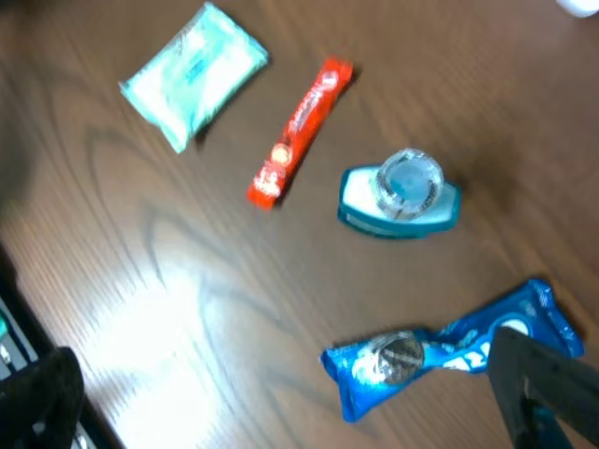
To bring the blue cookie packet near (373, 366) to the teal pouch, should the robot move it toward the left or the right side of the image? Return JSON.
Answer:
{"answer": "left"}
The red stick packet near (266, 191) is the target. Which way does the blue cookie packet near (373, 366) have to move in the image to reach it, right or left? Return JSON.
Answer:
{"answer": "left"}
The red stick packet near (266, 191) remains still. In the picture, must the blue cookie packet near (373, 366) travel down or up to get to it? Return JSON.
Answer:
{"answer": "up"}
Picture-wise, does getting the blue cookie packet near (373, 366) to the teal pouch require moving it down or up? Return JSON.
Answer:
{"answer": "up"}
